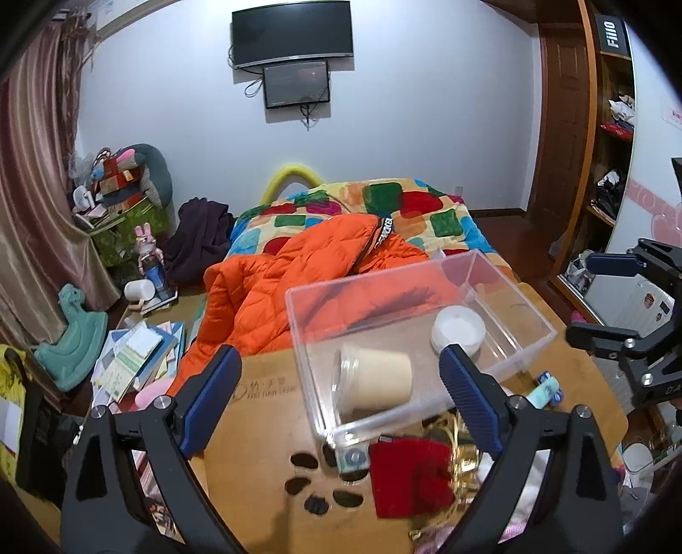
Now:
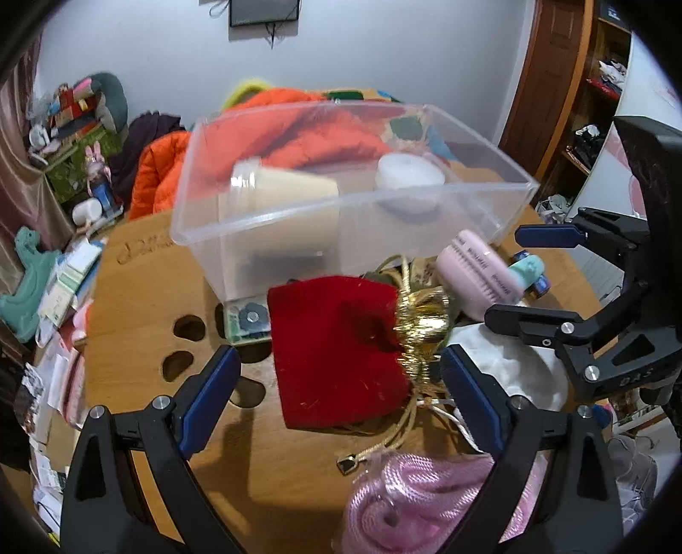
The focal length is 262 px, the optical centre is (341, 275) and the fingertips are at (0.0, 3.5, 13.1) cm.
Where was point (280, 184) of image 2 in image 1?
[375, 366]
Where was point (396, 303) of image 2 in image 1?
[449, 457]
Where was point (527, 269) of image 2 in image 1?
[544, 393]
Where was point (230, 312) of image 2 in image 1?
[339, 454]
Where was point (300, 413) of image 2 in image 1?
[387, 511]
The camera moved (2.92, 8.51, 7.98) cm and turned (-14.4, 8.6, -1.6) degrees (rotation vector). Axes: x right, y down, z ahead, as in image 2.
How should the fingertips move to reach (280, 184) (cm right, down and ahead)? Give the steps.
Match in image 1: (375, 366)
Lens distortion: too large to triangulate
Estimated depth ≈ 14.0 cm
Right of the camera ≈ -3.4 cm
Down from the camera ≈ -5.1 cm
Offset = (right, down, depth) - fingertips = (-3.4, -5.1, 14.0) - (0.0, 3.5, 13.1) = (-3.4, -8.6, 0.9) cm
Would closing now pinch that exact spot? no
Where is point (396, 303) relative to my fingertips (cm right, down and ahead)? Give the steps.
Match in image 1: (449, 457)
Lens distortion: too large to triangulate
Estimated depth ≈ 11.2 cm
Right of the camera = (x - centre x) · depth / focal length = (396 - 341) · 11.2 / 262 = 2.4 cm
Down from the camera = (y - centre y) · depth / focal length = (303 - 275) · 11.2 / 262 = 1.2 cm
Offset = (right, down, depth) - fingertips = (2.4, 1.2, 11.2) - (0.0, 3.5, 13.1) = (2.4, -2.3, -1.9) cm
Would closing now pinch that exact spot? no
